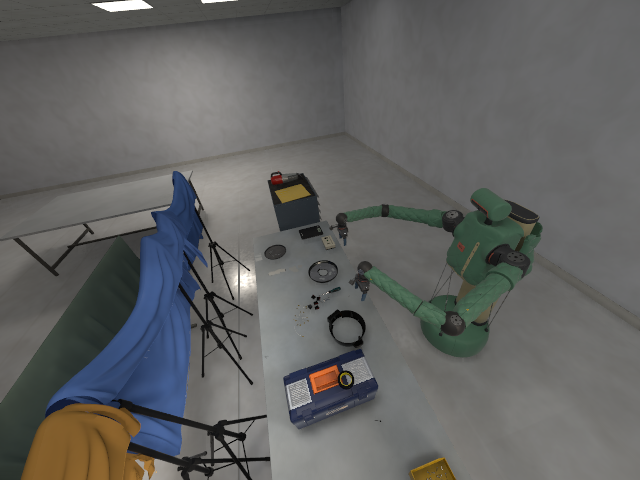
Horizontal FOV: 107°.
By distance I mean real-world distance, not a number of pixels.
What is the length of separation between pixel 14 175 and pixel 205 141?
4.707 metres

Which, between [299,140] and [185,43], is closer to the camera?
[185,43]

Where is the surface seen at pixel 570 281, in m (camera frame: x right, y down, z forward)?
(2.574, 0.427, 2.439)

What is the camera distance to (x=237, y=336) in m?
2.377

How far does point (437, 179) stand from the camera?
400.0 centimetres

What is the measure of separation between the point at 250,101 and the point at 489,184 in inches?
240.57

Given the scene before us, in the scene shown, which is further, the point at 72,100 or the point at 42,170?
the point at 42,170

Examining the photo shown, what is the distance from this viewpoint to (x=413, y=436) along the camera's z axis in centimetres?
106.1

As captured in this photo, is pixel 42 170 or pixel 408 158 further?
pixel 42 170

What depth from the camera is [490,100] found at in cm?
279.6

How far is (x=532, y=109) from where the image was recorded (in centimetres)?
240.2

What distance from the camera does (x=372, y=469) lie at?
0.992 meters

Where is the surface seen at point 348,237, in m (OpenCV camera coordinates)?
(0.414, -0.036, 3.447)

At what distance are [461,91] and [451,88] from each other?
199mm

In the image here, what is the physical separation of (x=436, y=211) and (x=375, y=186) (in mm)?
2978

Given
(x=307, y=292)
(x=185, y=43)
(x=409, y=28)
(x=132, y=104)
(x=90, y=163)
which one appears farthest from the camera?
(x=90, y=163)

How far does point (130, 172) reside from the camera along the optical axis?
21.821ft

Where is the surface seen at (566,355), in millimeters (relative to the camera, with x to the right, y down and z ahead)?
(2010, 942, 1935)

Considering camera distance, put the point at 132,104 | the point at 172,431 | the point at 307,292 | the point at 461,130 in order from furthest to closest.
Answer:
the point at 132,104 > the point at 461,130 > the point at 307,292 > the point at 172,431

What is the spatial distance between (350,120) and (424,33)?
3.544 m

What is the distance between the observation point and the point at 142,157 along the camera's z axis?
6532mm

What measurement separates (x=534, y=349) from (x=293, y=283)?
6.883ft

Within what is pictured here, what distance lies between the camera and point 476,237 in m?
1.468
